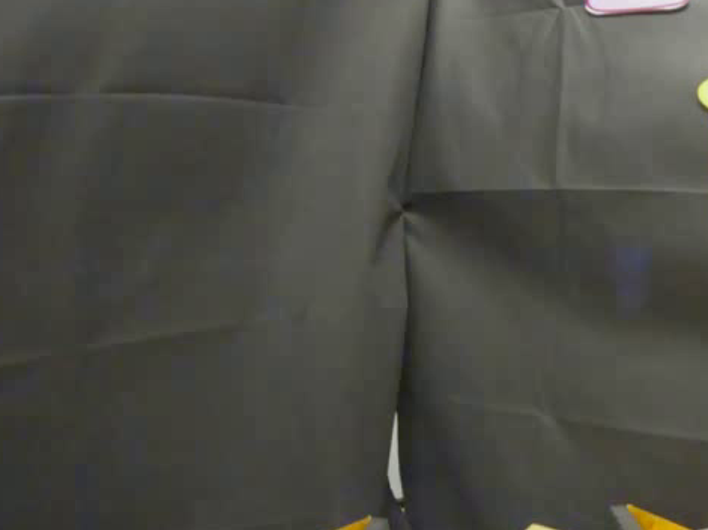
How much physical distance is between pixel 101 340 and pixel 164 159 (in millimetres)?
248

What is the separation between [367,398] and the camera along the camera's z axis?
71.5 cm

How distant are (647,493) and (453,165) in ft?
2.002

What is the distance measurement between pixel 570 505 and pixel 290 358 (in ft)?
1.580

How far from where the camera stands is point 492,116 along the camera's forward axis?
65.2cm

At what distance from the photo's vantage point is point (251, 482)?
603 millimetres

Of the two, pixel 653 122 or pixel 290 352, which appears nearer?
pixel 653 122

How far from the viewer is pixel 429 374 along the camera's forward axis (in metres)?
0.756

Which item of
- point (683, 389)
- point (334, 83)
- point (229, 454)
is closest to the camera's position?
point (683, 389)

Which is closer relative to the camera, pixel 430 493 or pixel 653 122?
pixel 653 122

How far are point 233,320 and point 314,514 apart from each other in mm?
360

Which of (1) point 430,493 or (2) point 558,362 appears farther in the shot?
(1) point 430,493

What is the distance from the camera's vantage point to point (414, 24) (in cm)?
75.6

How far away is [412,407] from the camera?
77.5cm

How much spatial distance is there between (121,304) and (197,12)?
43.4 cm

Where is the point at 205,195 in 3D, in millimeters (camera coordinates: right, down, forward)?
(-191, -100, 585)

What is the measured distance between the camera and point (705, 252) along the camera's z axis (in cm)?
45.9

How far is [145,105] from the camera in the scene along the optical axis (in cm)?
53.0

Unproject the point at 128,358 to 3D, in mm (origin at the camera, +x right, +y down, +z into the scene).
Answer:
(-279, 114, 527)

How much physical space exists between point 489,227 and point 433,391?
314mm

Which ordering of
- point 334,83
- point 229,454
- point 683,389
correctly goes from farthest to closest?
point 334,83
point 229,454
point 683,389

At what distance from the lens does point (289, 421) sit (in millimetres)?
641

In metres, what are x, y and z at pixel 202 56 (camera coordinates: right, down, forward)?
(-0.220, -0.312, 0.566)
